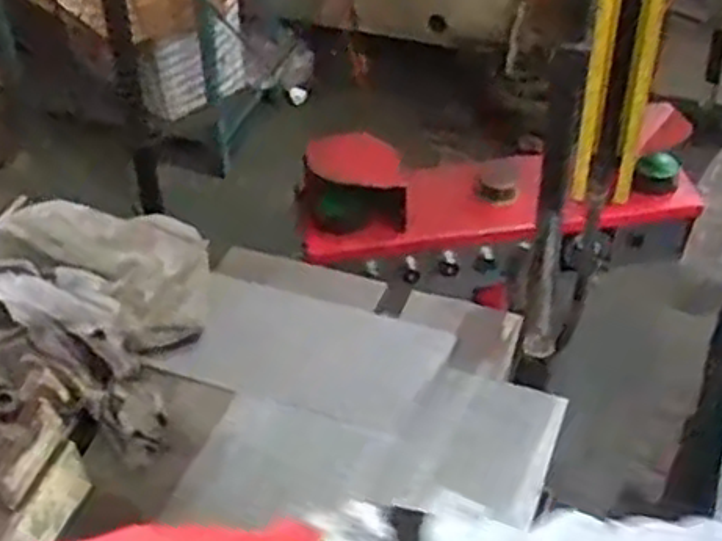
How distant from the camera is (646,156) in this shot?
1386 mm

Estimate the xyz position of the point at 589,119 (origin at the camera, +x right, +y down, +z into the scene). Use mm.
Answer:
(194, -128, 824)

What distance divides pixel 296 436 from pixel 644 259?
0.861m

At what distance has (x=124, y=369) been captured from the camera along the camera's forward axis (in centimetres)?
82.0

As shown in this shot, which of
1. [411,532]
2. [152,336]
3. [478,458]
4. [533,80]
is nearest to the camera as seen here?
[411,532]

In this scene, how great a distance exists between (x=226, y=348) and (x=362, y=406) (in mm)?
137

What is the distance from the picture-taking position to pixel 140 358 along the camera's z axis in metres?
0.829

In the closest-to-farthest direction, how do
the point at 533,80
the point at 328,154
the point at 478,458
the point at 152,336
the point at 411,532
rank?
the point at 411,532, the point at 478,458, the point at 152,336, the point at 328,154, the point at 533,80

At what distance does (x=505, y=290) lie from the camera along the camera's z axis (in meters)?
1.390

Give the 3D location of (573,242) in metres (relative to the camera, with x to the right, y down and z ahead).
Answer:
(0.314, -0.042, 1.423)

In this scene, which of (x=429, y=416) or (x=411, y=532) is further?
(x=429, y=416)

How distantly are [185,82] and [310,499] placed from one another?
6.208 feet

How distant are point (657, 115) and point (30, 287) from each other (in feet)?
2.847

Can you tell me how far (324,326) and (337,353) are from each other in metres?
0.038

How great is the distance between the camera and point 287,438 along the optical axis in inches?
30.29

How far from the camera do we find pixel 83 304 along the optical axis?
802 millimetres

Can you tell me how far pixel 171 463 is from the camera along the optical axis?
2.479ft

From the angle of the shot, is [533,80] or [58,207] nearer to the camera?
[58,207]

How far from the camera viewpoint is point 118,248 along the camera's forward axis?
90.4 cm

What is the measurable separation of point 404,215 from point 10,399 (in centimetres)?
79.5

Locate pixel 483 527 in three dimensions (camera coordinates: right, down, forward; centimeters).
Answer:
(5.5, 11.6, 43.7)

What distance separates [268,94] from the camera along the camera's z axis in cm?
292.6
